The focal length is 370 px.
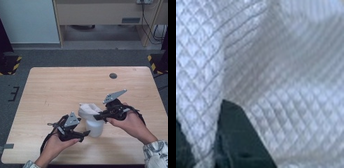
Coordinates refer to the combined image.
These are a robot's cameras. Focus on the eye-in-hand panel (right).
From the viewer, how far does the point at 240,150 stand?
0.08m

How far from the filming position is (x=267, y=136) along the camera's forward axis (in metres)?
0.12

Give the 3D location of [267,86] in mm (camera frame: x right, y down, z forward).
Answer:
(2, 1, 129)

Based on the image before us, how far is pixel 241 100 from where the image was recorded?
4.85 inches

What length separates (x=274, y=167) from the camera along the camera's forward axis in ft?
0.26

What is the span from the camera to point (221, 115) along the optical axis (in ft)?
0.31

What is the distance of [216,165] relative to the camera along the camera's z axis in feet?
0.28

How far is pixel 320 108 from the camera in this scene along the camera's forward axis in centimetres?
12.3

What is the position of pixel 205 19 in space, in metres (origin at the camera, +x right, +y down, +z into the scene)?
(-0.014, -0.016, 0.094)

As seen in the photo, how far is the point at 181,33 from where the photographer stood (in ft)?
0.30

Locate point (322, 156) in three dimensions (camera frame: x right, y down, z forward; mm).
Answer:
(18, 22, 120)

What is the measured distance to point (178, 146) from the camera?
0.08m
